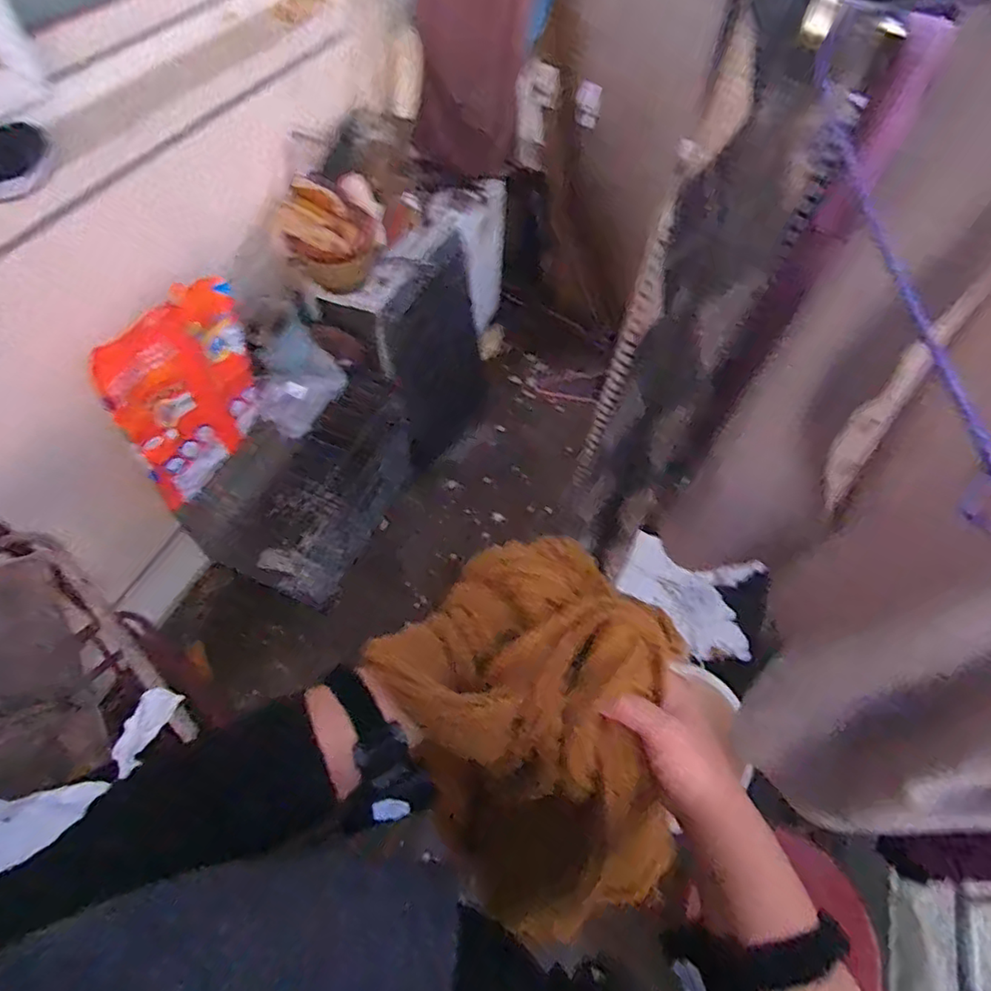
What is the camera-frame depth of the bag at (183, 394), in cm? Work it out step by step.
Edges: (143, 313), (231, 455)
True size across the view: about 33.1 cm
Size in the image = sqrt((231 - 143)^2 + (455 - 313)^2) = 167 px
Focal length: about 590 px
Distance = focal length * true size / size in the image = 590 * 33.1 / 167 = 116.9 cm
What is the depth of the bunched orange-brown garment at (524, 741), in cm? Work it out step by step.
Edges: (475, 555), (647, 901)
True size across the view: about 28.0 cm
Size in the image = sqrt((647 - 475)^2 + (901 - 555)^2) = 386 px
Distance = focal length * true size / size in the image = 590 * 28.0 / 386 = 42.8 cm
